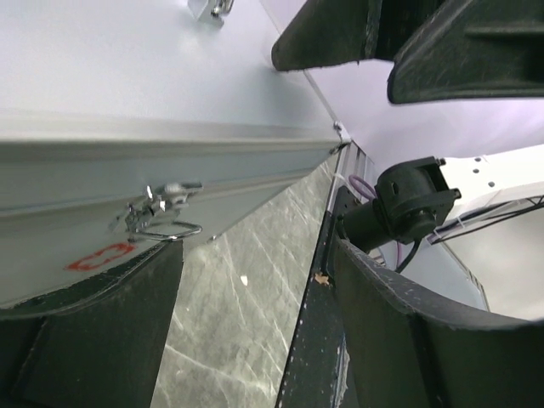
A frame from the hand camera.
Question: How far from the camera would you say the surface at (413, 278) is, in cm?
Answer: 58.4 cm

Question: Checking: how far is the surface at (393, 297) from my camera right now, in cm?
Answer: 8.3 cm

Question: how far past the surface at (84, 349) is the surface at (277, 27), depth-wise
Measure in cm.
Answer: 16.3 cm

